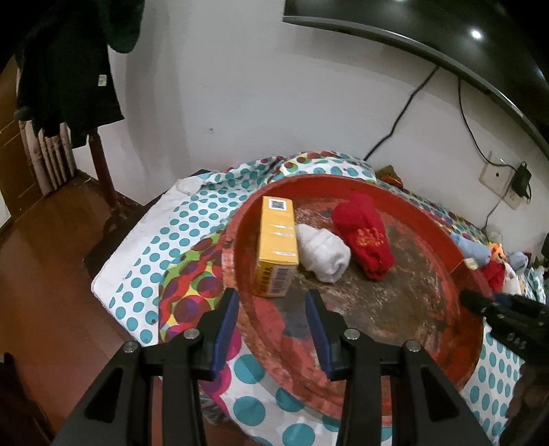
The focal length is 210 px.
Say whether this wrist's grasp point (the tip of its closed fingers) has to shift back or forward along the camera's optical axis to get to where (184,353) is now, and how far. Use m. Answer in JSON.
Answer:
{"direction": "back", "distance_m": 0.067}

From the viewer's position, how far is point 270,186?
25.9 cm

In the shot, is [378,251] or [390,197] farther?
[390,197]

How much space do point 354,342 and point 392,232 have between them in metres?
0.269

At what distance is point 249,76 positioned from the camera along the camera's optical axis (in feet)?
1.376

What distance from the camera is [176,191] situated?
553 mm

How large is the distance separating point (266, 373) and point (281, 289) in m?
0.074

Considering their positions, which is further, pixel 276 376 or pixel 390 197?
pixel 390 197

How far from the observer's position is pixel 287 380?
0.105 metres

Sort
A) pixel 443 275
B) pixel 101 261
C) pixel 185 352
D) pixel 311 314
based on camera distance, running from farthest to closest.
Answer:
pixel 101 261, pixel 443 275, pixel 311 314, pixel 185 352

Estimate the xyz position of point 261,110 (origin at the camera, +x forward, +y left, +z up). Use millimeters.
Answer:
(472, 25, 326)

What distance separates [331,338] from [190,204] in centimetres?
51.2

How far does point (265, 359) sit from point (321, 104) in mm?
488

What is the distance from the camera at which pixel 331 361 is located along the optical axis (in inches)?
2.61

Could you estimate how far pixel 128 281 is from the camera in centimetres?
33.3

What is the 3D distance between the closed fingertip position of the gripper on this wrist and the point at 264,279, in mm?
39

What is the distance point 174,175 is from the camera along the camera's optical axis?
2.519ft

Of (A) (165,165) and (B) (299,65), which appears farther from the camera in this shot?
(A) (165,165)

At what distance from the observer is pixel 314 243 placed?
200 mm

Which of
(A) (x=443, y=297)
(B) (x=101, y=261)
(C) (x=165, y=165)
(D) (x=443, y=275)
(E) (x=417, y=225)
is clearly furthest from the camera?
(C) (x=165, y=165)

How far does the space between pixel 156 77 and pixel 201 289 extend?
2.551ft

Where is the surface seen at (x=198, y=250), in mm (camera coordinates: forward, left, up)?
(244, 88, -16)

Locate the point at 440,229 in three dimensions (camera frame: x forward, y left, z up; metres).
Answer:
(0.250, -0.265, 0.013)

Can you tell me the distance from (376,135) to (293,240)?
1.251ft

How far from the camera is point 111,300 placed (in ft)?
0.972

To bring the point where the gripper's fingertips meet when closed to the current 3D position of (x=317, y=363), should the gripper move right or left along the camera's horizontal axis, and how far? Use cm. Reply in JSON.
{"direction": "right", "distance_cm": 3.9}

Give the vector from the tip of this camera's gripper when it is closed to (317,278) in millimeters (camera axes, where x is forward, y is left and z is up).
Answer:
(81, -49, -8)
